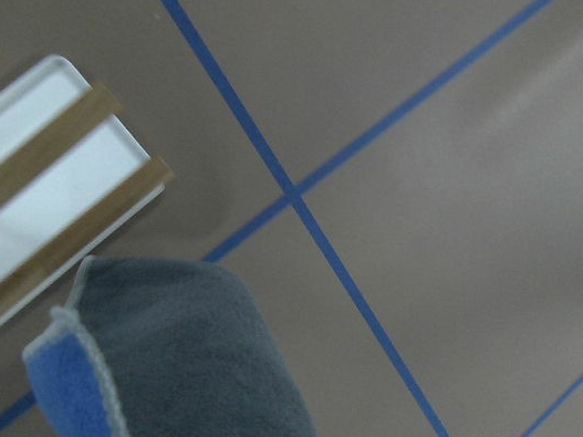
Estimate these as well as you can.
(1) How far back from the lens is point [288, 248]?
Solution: 43.0 centimeters.
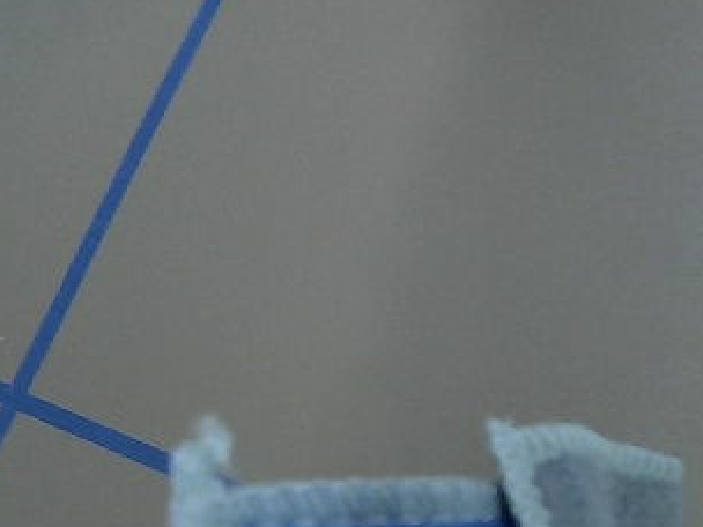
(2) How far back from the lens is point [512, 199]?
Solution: 54.2 centimeters.
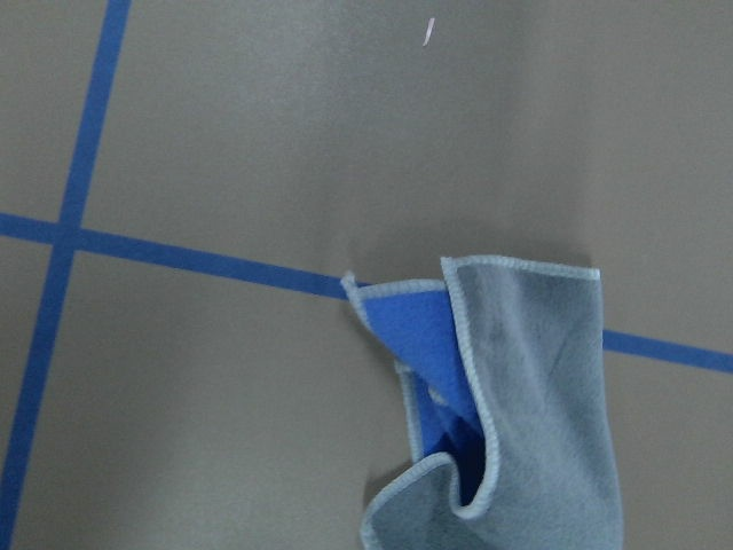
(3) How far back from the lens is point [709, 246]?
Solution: 28.1 centimeters.
